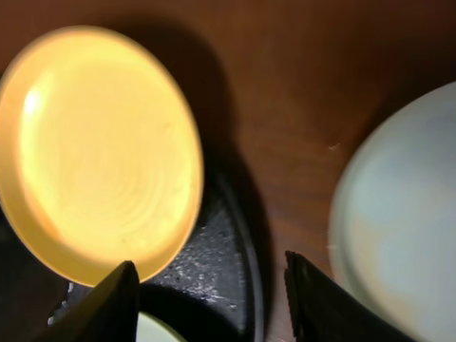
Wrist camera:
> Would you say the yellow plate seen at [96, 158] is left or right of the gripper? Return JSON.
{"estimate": "left"}
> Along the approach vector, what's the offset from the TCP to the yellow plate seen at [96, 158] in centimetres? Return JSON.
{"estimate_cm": 15.9}
